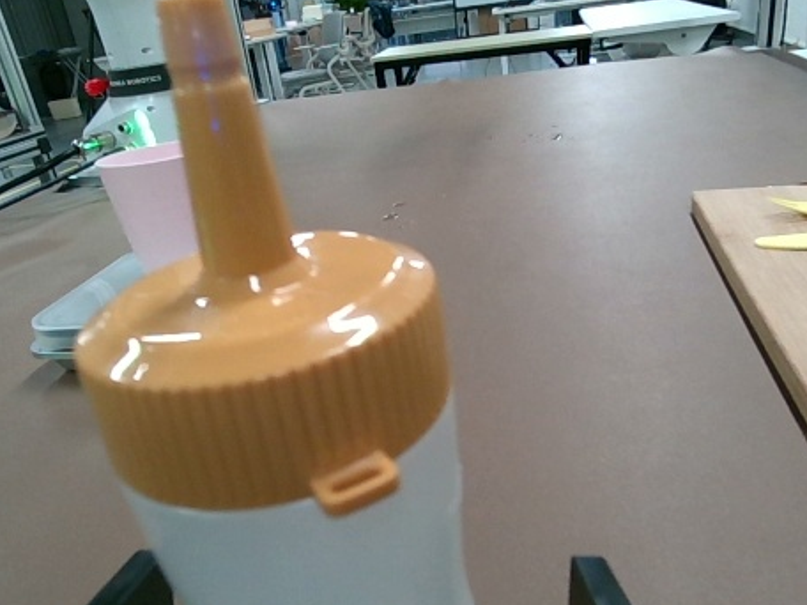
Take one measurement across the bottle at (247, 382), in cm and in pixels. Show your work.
Physical size ≈ 4.2 cm
Edges: (95, 407), (444, 350)
Size in the image = √((444 - 95)² + (407 - 350)²) = 354 px
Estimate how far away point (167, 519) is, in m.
0.083
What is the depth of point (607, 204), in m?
0.625
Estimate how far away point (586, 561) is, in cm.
14.1
